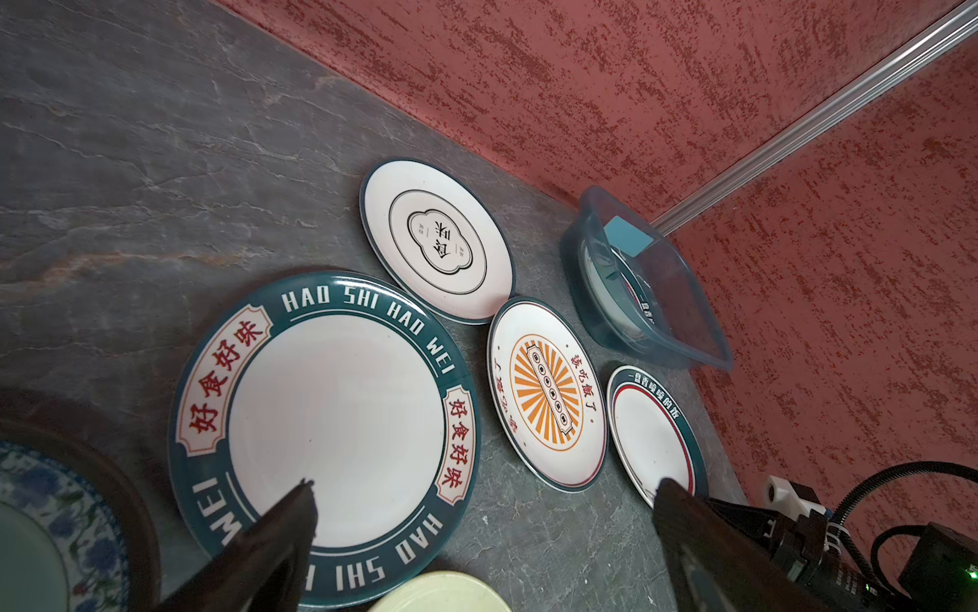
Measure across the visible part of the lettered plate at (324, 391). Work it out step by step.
True size ≈ 17.5 cm
Edge pixels: (190, 360), (464, 509)
Size in the image = √((464 − 190)² + (509 − 360)²) = 312 px
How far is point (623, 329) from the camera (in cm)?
45.0
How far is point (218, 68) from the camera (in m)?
0.281
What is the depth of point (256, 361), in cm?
19.7
